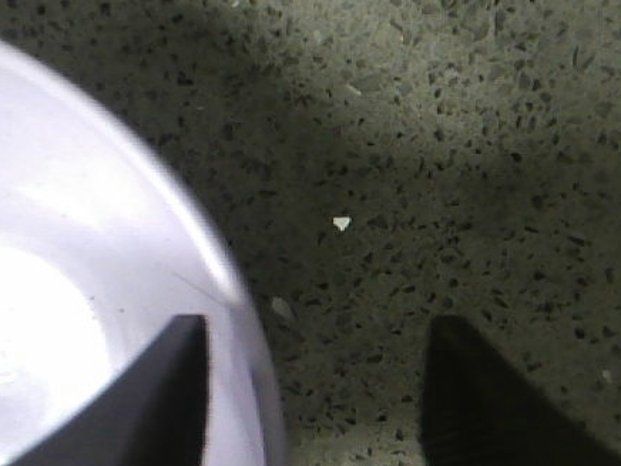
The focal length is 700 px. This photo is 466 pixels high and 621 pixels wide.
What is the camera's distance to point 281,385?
0.515ft

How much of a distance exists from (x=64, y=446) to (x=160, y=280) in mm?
56

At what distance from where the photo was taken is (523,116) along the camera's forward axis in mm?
145

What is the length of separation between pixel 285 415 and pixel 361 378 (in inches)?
0.73

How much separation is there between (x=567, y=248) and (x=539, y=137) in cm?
2.4

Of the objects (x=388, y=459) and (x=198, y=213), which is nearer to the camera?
(x=198, y=213)

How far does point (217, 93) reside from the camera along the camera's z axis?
14.9 cm

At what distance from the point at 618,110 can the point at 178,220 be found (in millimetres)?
97

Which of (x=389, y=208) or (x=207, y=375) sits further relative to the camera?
(x=389, y=208)

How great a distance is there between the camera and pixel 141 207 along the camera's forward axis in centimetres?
11.7

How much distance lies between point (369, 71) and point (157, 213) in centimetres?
6.1

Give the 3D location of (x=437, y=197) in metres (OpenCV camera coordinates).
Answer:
(0.027, -0.008, 0.149)

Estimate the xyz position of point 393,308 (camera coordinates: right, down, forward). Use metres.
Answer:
(0.018, 0.016, 0.153)

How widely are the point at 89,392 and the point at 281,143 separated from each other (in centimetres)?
6.5

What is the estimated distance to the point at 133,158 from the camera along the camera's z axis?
9.4 cm

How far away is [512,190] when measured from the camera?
147 mm

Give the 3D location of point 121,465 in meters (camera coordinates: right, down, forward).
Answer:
(-0.019, 0.024, 0.075)

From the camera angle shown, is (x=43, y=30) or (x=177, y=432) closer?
(x=177, y=432)

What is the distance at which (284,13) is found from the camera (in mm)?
146

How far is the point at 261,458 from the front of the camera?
0.323 feet

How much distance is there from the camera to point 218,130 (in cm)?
15.0
